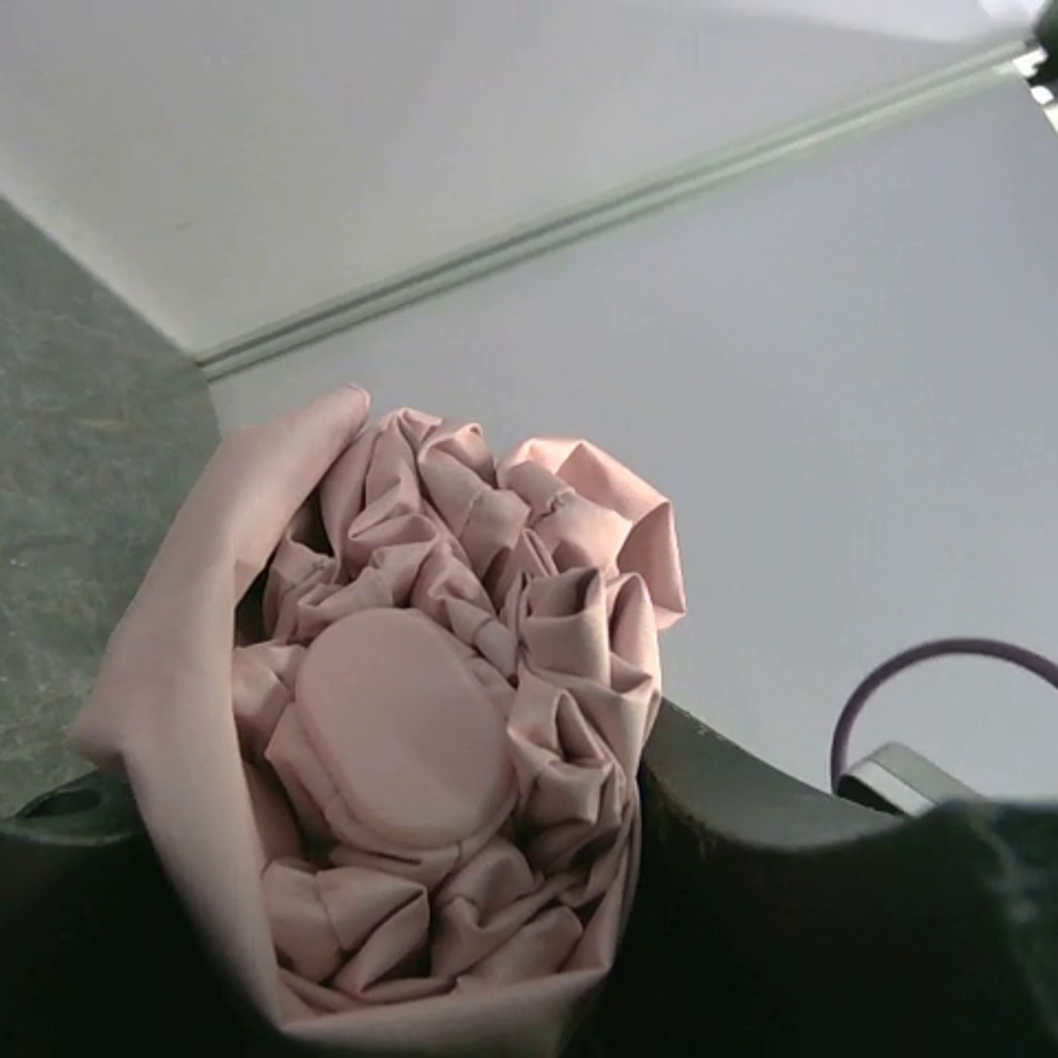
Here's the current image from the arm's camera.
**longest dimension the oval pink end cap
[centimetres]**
Approximately 2.6 centimetres

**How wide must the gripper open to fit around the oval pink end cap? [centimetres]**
Approximately 1.7 centimetres

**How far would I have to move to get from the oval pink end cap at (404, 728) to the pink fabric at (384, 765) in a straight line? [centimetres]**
Approximately 0.4 centimetres

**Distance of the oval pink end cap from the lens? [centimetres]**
Approximately 8.8 centimetres

